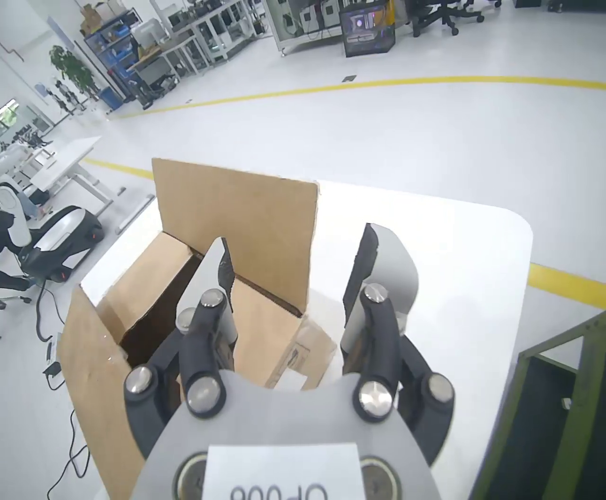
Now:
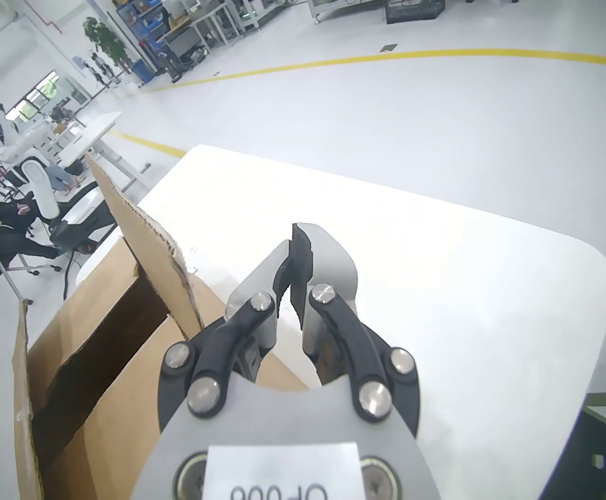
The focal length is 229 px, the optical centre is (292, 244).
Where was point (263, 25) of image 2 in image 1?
[232, 57]
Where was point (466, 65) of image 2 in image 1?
[416, 92]
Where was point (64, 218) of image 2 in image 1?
[37, 246]
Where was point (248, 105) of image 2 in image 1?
[224, 130]
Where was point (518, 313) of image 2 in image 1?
[465, 255]
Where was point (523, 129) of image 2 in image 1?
[467, 141]
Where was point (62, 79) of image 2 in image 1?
[22, 107]
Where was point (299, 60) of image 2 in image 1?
[269, 89]
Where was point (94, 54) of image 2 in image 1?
[59, 81]
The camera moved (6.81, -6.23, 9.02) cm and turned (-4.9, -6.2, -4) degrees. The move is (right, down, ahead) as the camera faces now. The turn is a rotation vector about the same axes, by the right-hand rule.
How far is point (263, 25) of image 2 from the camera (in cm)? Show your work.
Match in image 1: (232, 57)
Lens distortion: too large to triangulate
Depth by eye ~ 379.9 cm
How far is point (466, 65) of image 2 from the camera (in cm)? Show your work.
Match in image 1: (416, 92)
Lens distortion: too large to triangulate
Depth by eye ~ 130.9 cm
